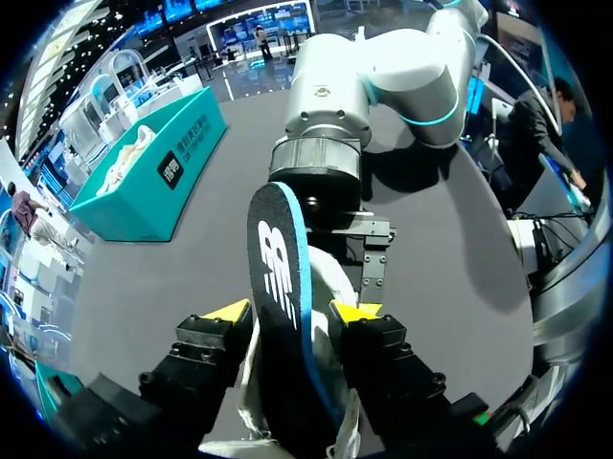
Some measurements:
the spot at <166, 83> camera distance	3111 mm
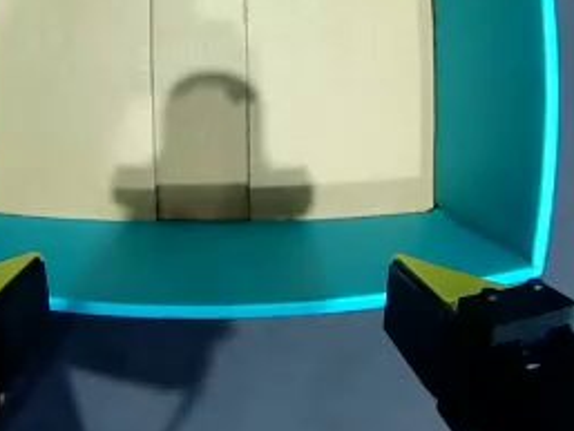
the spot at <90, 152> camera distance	317 mm
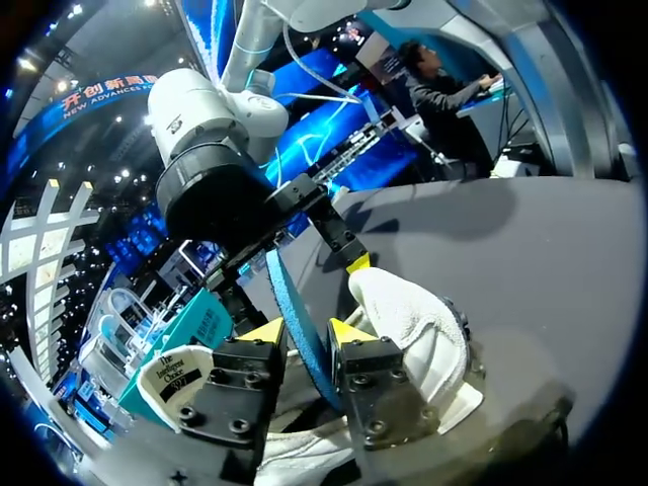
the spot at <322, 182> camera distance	2352 mm
